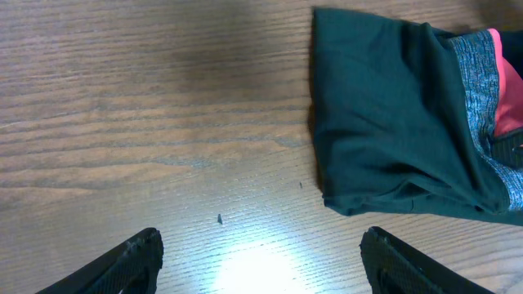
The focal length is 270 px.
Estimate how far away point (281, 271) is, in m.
0.25
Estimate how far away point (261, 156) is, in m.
0.25
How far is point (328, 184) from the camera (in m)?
0.24
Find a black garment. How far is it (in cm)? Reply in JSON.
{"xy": [402, 163], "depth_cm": 25.0}
